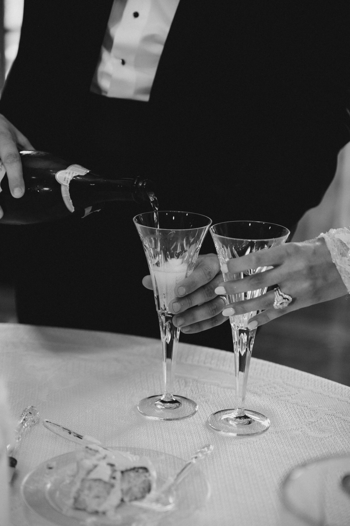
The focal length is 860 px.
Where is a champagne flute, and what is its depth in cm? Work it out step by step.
Pixel: (241, 333)
Edges: (238, 435), (247, 221)
Span in pixels = √((247 − 238)² + (435 − 221)²) = 214 px
Real span ≈ 23.9 cm
Distance from the camera = focal length × real span / span in pixels = 860 × 23.9 / 214 = 96.0 cm
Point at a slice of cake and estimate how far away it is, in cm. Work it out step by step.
Pixel: (109, 480)
Edges: (71, 489), (154, 470)
Span in pixels = √((154 − 71)² + (489 − 470)²) = 85 px
Real span ≈ 7.4 cm
Distance from the camera = focal length × real span / span in pixels = 860 × 7.4 / 85 = 74.9 cm
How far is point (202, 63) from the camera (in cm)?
139.0
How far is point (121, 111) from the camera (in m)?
1.425
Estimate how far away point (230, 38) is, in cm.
137.5
